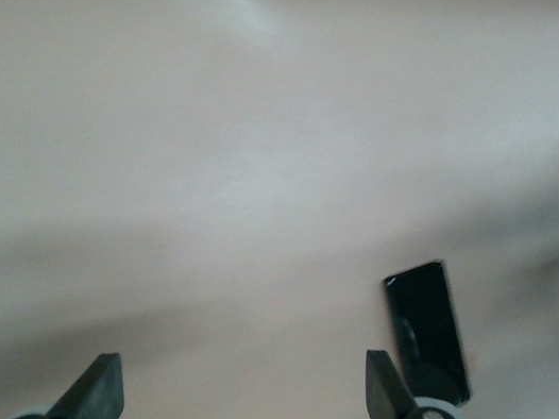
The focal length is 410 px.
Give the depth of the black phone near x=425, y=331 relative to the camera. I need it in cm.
About 44.0 cm from the camera.

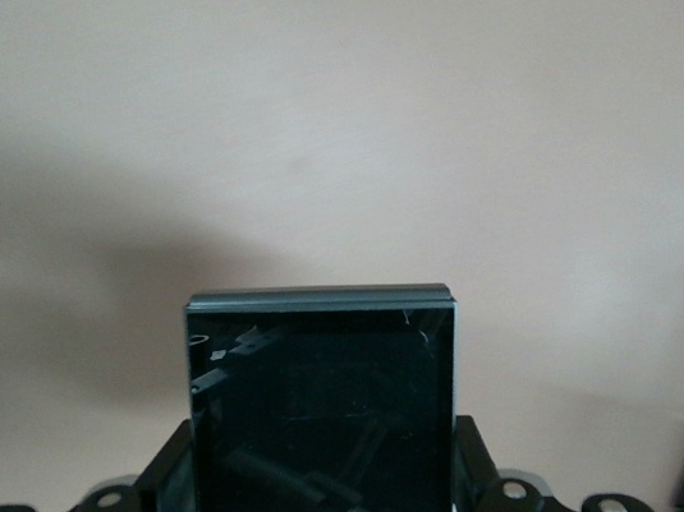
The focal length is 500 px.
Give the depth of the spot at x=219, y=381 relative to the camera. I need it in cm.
About 13.5 cm from the camera.

